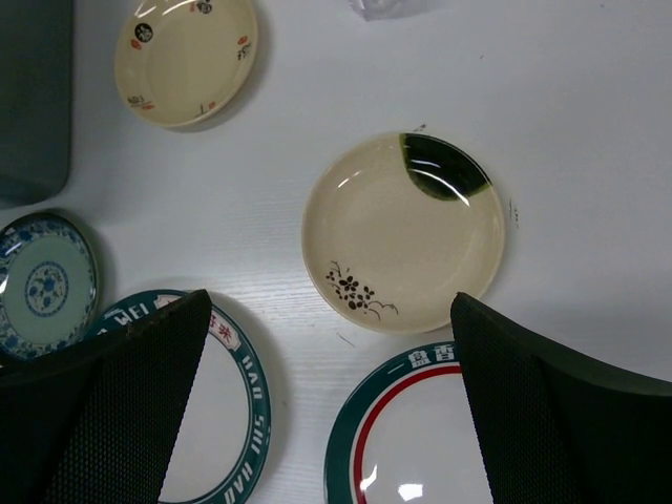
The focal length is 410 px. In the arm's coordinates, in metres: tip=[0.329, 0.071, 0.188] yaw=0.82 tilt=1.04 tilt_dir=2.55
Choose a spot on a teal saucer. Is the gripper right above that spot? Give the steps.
Teal saucer: pixel (47, 265)
Where the gripper would land: (398, 307)
Error right in the picture: about -0.341 m
Error up in the picture: about 0.039 m
Picture right, in the arm's axes = (cos(yaw), sin(yaw)) = (cos(0.82), sin(0.82)) = (0.682, 0.731)
Picture up, in the arm's axes = (-sin(yaw), cos(yaw)) = (-0.731, 0.682)
Move = error right * picture right + error up * picture up = -0.341 * (0.682, 0.731) + 0.039 * (-0.731, 0.682) = (-0.261, -0.223) m
New position = tip + move = (0.329, 0.071) + (-0.261, -0.223) = (0.068, -0.152) m
Distance to move = sqrt((-0.261)^2 + (-0.223)^2) = 0.343 m
Lined up (within 0.02 m)? 0.343 >= 0.02, so no
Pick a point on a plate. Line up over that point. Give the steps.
Plate: pixel (404, 217)
Where the gripper would land: (398, 307)
Error right in the picture: about 0.005 m
Error up in the picture: about 0.068 m
Picture right, in the arm's axes = (cos(yaw), sin(yaw)) = (cos(0.82), sin(0.82)) = (0.682, 0.731)
Picture up, in the arm's axes = (-sin(yaw), cos(yaw)) = (-0.731, 0.682)
Move = error right * picture right + error up * picture up = 0.005 * (0.682, 0.731) + 0.068 * (-0.731, 0.682) = (-0.046, 0.050) m
New position = tip + move = (0.329, 0.071) + (-0.046, 0.050) = (0.283, 0.121) m
Distance to move = sqrt((-0.046)^2 + 0.050^2) = 0.068 m
Lined up to begin with (within 0.02 m)? 0.068 >= 0.02, so no
